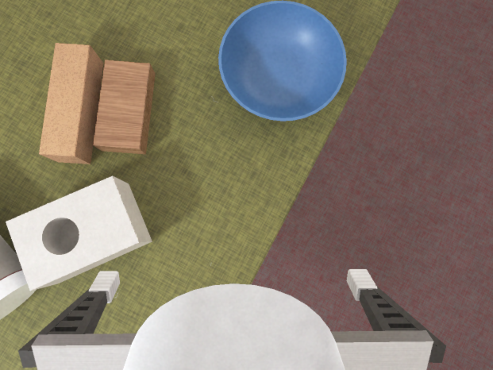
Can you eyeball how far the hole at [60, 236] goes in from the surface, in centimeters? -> 3.6
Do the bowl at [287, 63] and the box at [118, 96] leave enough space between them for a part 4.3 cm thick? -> yes
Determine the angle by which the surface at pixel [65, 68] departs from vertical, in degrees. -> 90
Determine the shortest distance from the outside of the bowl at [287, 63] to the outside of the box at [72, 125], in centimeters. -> 13.7
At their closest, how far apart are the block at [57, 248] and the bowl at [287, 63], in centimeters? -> 14.4
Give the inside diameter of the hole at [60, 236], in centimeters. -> 3.5
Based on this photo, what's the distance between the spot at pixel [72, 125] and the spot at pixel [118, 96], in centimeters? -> 5.7
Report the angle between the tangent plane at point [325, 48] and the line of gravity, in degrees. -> 36
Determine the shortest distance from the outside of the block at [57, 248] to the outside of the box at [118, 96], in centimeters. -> 3.5
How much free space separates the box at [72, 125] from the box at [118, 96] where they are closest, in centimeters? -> 1.0
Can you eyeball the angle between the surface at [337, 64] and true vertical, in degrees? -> 25
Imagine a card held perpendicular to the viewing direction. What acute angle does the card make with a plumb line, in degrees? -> 82
